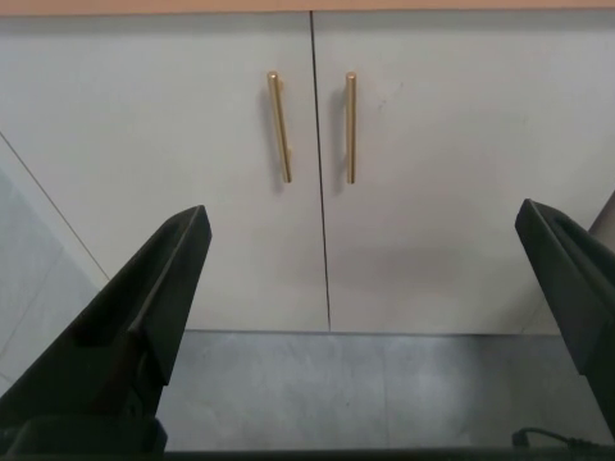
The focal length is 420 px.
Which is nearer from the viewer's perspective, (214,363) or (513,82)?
(513,82)

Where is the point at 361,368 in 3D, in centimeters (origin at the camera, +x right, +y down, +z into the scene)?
(13.2, 33.4, 98.9)

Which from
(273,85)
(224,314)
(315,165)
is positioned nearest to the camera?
(273,85)

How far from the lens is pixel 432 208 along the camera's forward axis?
60.4 centimetres

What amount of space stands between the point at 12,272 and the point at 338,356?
689 millimetres

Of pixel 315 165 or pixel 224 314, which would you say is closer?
pixel 315 165

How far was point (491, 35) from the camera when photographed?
401 mm

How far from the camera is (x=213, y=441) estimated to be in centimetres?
90.8

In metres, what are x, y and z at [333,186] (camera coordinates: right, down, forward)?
(0.037, -0.062, 0.580)

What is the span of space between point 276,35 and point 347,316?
60.0 centimetres

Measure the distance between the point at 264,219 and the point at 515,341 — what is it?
74.7cm

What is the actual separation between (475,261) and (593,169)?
0.783 feet

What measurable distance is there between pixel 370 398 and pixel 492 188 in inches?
23.49

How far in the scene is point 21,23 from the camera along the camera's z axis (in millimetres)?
424

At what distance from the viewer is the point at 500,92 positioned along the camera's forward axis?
452 mm

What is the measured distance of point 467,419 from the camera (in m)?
0.891

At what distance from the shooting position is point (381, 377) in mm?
971

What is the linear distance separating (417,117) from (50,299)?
64.3 cm

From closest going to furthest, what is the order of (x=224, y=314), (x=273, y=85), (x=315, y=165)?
(x=273, y=85)
(x=315, y=165)
(x=224, y=314)

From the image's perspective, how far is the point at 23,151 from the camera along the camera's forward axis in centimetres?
55.4

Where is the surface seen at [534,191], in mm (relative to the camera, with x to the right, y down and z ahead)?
(324, -56, 565)

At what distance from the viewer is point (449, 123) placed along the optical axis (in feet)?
1.598
